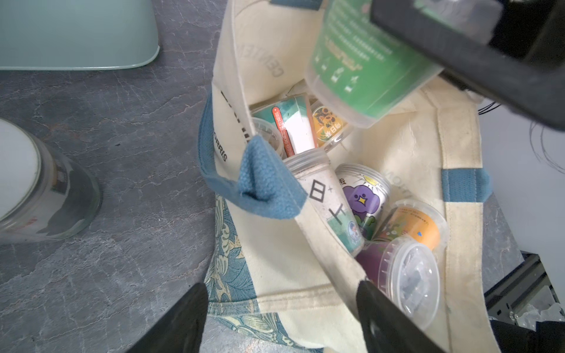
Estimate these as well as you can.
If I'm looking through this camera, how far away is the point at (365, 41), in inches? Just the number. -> 3.5
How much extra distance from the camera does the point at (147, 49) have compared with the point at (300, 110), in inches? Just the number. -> 1.5
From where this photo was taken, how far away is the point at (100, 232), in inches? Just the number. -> 8.9
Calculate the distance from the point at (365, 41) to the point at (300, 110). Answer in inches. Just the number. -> 5.5
